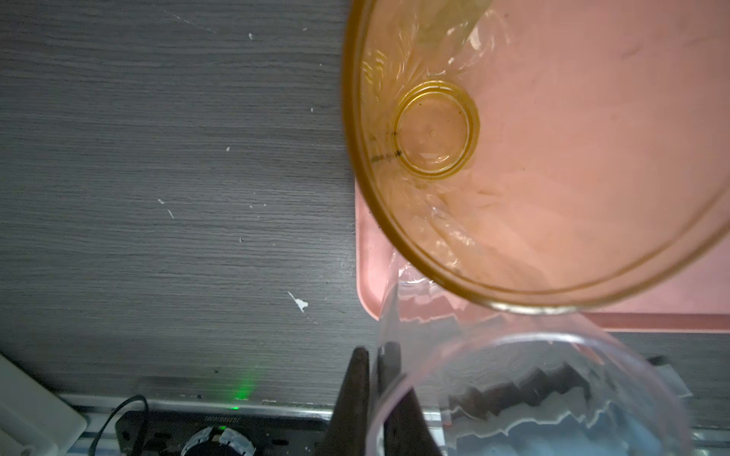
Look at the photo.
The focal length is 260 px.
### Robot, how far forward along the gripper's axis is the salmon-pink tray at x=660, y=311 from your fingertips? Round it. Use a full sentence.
Along the tool axis, the salmon-pink tray sits beyond the tool tip by 9 cm.

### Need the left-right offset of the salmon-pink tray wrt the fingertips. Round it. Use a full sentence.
Compared with the fingertips, the salmon-pink tray sits off to the side by 23 cm right.

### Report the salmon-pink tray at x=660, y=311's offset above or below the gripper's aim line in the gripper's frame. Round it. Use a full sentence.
The up/down offset of the salmon-pink tray at x=660, y=311 from the tool axis, in the gripper's own frame, is 7 cm down.

